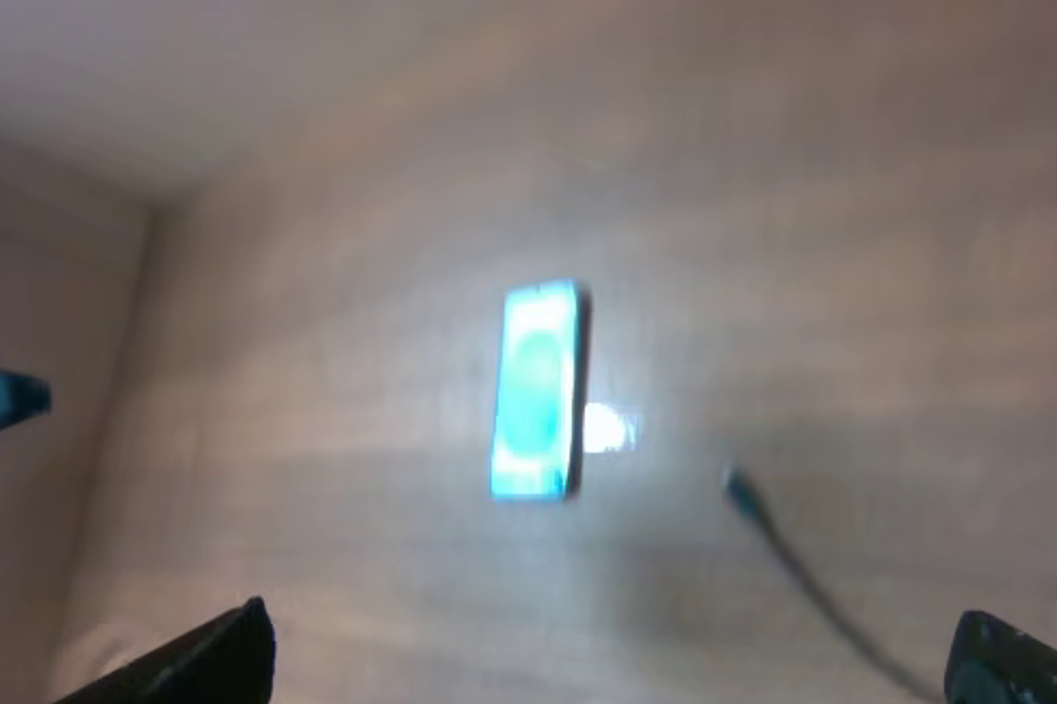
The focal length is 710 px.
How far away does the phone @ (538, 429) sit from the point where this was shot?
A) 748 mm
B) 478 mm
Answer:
B)
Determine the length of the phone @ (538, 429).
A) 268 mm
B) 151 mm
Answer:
B)
